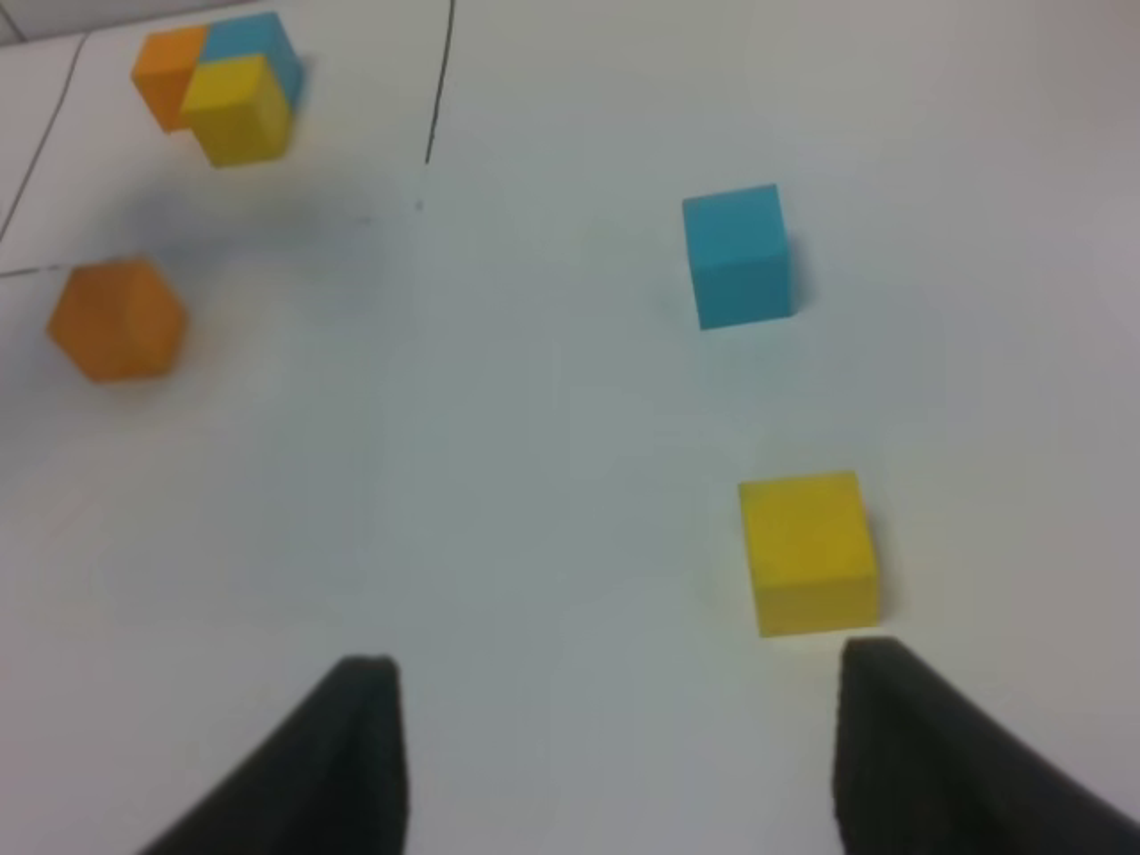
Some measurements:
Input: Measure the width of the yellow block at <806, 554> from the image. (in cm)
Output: About 4.1 cm.
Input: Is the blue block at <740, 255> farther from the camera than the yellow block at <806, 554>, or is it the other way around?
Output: The blue block is deeper.
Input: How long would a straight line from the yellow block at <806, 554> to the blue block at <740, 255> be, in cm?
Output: My estimate is 13.5 cm.
